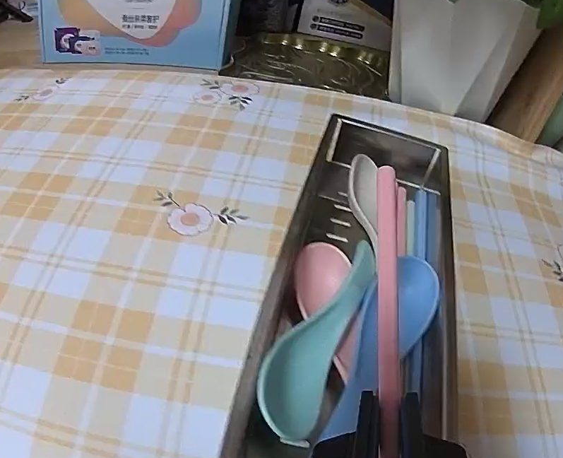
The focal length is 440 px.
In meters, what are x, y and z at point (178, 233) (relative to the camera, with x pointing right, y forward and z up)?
(-0.068, 0.280, -0.002)

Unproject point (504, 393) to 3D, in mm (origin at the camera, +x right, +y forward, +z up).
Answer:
(128, 216, -95)

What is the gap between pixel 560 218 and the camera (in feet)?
1.17

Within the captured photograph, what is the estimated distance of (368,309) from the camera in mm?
220

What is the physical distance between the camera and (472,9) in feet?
1.10

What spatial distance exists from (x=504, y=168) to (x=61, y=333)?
0.40 meters

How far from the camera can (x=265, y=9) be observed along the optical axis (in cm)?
57.5

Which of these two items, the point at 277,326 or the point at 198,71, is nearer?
the point at 277,326

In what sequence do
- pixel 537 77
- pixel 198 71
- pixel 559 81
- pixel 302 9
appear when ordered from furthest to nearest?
pixel 302 9, pixel 198 71, pixel 537 77, pixel 559 81

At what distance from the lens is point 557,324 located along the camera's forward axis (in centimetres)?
25.9

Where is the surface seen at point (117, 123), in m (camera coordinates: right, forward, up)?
(-0.150, 0.366, 0.096)

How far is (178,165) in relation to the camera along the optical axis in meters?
0.33

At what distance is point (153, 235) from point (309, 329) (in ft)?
0.42

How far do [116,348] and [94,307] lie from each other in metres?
0.03

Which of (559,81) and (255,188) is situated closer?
(255,188)

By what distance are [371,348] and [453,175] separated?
231 mm

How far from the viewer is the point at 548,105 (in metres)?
0.38

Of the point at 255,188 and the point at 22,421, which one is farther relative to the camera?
the point at 255,188

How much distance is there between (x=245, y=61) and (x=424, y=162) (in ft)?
1.01

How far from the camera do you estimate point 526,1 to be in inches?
11.72

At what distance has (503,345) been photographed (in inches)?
9.50

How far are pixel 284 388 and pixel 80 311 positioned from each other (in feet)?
0.43

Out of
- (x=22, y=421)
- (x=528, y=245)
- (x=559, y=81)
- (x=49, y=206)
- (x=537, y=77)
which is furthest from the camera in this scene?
(x=537, y=77)
